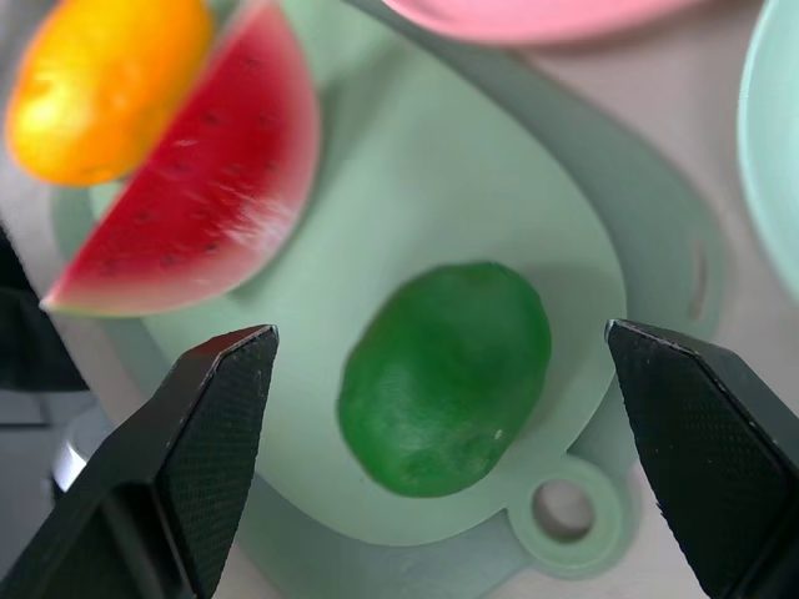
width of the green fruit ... 53 millimeters
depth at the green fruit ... 132 millimeters
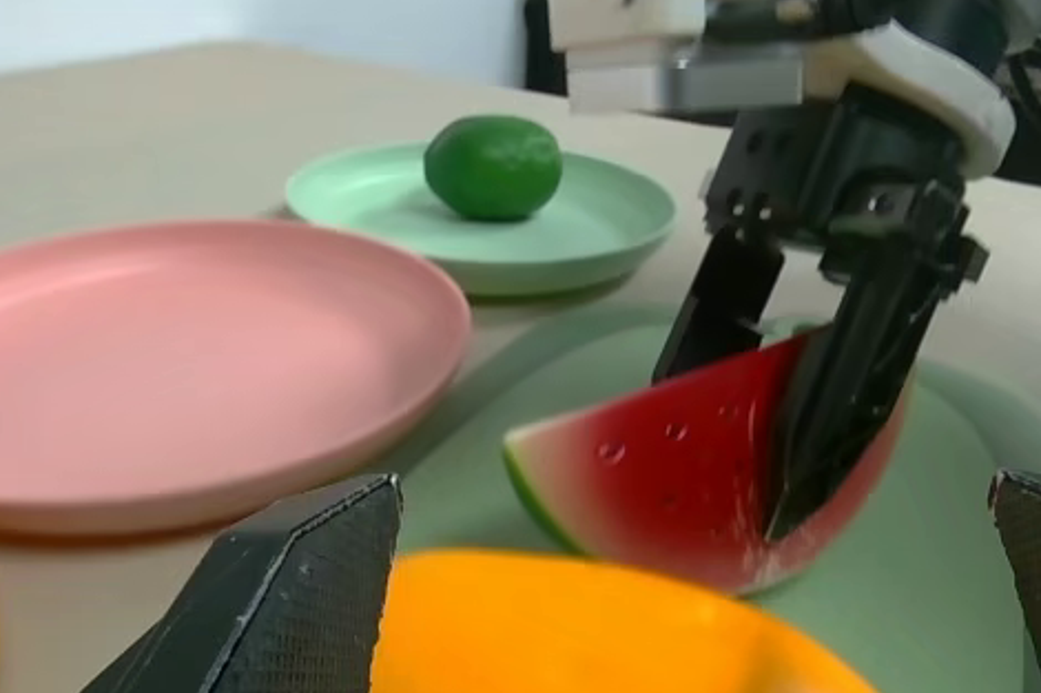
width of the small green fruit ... 70 millimeters
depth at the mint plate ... 450 millimeters
